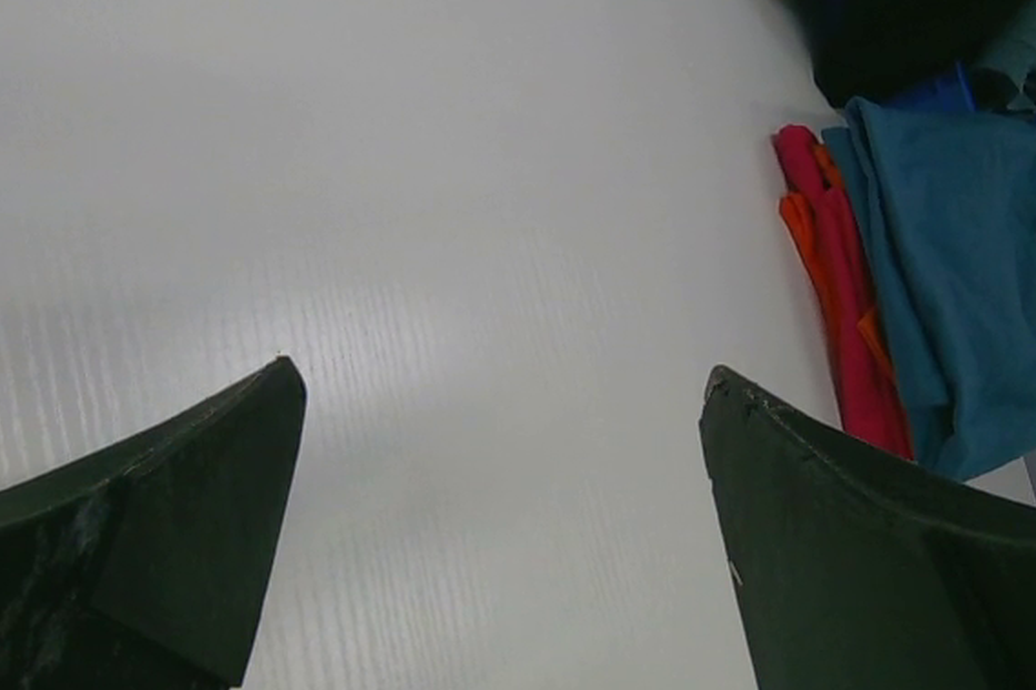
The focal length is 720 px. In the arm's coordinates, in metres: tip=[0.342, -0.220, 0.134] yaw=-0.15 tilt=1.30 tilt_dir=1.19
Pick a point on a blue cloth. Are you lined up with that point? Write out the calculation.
Blue cloth: at (947, 186)
Spot straight below the gripper: (288, 445)
Error right in the image ≈ 0.382 m
Error up in the image ≈ 0.187 m
Image right, in the arm's axes = (cos(yaw), sin(yaw)) = (cos(-0.15), sin(-0.15)) = (0.989, -0.149)
Image up, in the arm's axes = (-sin(yaw), cos(yaw)) = (0.149, 0.989)
Move = error right * image right + error up * image up = 0.382 * (0.989, -0.149) + 0.187 * (0.149, 0.989) = (0.406, 0.128) m
New position = tip + move = (0.342, -0.220) + (0.406, 0.128) = (0.748, -0.092) m
Distance to move = sqrt(0.406^2 + 0.128^2) = 0.426 m
Lined up (within 0.02 m)? 0.426 >= 0.02, so no
